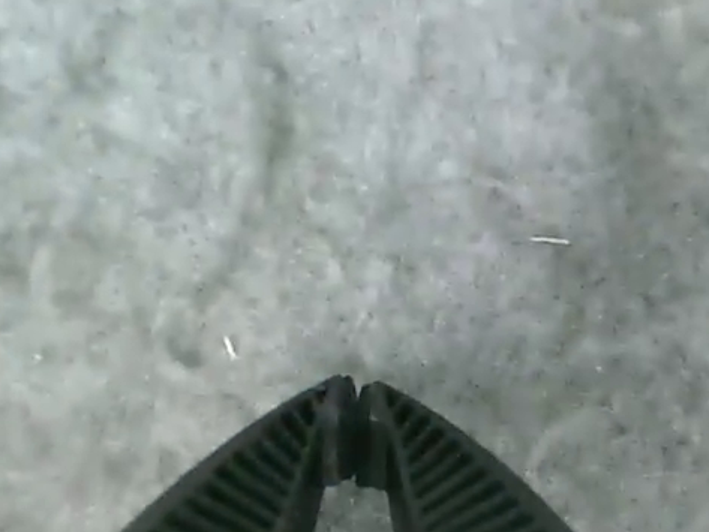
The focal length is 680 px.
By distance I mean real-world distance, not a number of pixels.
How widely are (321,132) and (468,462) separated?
69 mm

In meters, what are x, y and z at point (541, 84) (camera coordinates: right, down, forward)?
(0.038, -0.037, 0.139)

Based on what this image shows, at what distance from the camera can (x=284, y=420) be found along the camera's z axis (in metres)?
0.115

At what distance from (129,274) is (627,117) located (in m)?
0.105

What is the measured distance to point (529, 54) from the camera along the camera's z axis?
0.139 metres

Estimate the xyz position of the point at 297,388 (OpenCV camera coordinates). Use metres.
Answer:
(-0.011, 0.024, 0.134)

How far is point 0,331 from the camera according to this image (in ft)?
0.428

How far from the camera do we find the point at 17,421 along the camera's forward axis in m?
0.130

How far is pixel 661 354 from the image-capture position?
0.457 feet

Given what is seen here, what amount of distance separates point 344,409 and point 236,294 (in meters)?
0.033

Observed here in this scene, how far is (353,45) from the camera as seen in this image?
136mm

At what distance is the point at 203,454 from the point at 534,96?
0.097m

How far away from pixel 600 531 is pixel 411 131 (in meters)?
0.091

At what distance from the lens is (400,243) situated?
136mm

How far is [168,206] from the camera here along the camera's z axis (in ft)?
0.437

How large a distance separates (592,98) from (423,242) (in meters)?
0.046

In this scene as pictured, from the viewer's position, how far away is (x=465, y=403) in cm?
13.6

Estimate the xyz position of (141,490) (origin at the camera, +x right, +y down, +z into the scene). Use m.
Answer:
(-0.041, 0.043, 0.132)
